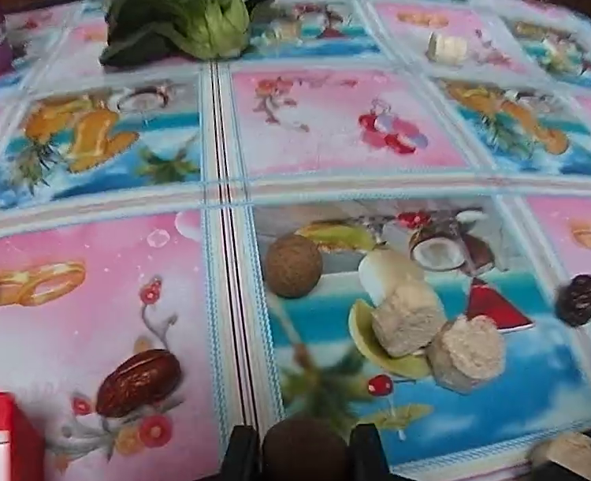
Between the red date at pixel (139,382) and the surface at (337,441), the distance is 7.1 cm.
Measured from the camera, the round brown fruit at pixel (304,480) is 10.0 cm away.
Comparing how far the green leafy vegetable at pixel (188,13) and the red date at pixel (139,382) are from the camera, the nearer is the red date.
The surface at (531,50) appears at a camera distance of 42.9 cm.
